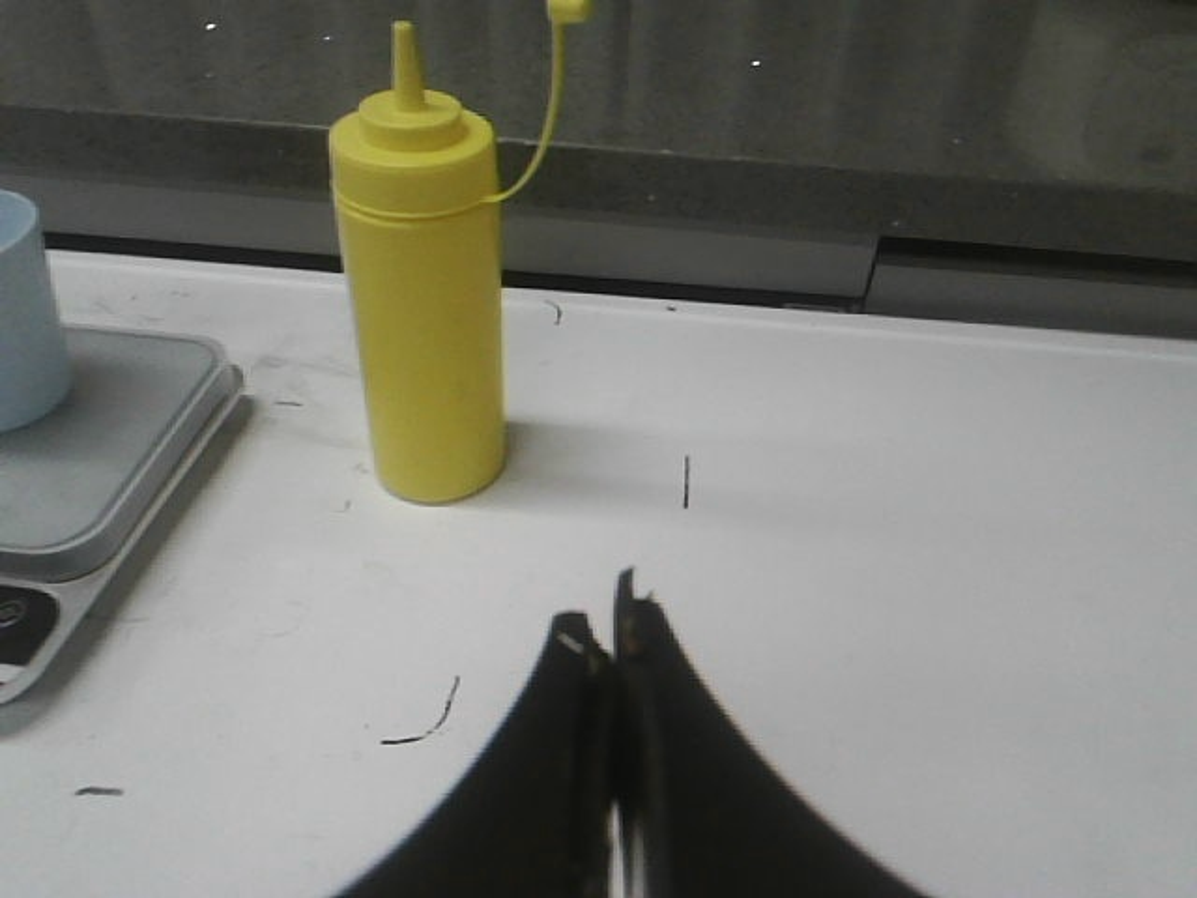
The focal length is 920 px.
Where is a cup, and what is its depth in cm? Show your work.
Position in the image: (34, 363)
Endpoints: (35, 208), (35, 420)
Size in the image = 420 - 208 = 212 px
True size ≈ 8.8 cm
Distance = focal length · true size / size in the image = 920 · 8.8 / 212 = 38.2 cm
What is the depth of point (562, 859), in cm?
6.4
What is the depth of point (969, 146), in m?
0.53
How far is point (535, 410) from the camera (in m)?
0.48
